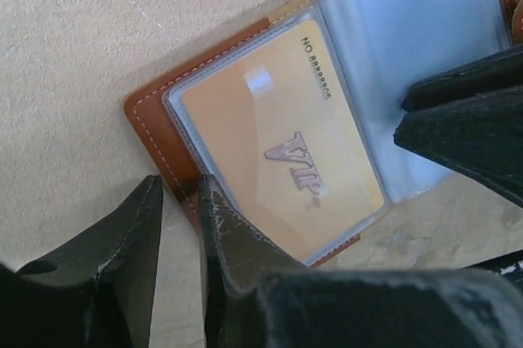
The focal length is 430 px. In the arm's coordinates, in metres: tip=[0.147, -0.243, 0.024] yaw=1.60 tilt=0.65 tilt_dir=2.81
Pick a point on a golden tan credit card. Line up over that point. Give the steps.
Golden tan credit card: pixel (266, 119)
Spot straight below the gripper: (173, 174)
Offset right in the image ≈ 0.034 m
Offset up in the image ≈ 0.019 m
Image right, in the arm's axes = (cos(yaw), sin(yaw)) = (cos(1.60), sin(1.60)) = (-0.029, 1.000)
Image up, in the arm's axes = (-sin(yaw), cos(yaw)) = (-1.000, -0.029)
Move = offset right × image right + offset up × image up = 0.034 × (-0.029, 1.000) + 0.019 × (-1.000, -0.029) = (-0.020, 0.033) m
Target = tip + move = (0.147, -0.243) + (-0.020, 0.033) = (0.127, -0.210) m
Length of the move = √((-0.020)² + 0.033²) = 0.039 m
Lined up to begin with (within 0.02 m)? 0.039 ≥ 0.02, so no
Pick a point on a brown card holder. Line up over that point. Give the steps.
Brown card holder: pixel (145, 108)
Spot straight below the gripper: (173, 174)
Offset right in the image ≈ -0.010 m
Offset up in the image ≈ 0.025 m
Image right, in the arm's axes = (cos(yaw), sin(yaw)) = (cos(1.60), sin(1.60)) = (-0.029, 1.000)
Image up, in the arm's axes = (-sin(yaw), cos(yaw)) = (-1.000, -0.029)
Move = offset right × image right + offset up × image up = -0.010 × (-0.029, 1.000) + 0.025 × (-1.000, -0.029) = (-0.025, -0.011) m
Target = tip + move = (0.147, -0.243) + (-0.025, -0.011) = (0.122, -0.254) m
Length of the move = √((-0.025)² + (-0.011)²) = 0.027 m
Lined up to begin with (within 0.02 m)? 0.027 ≥ 0.02, so no
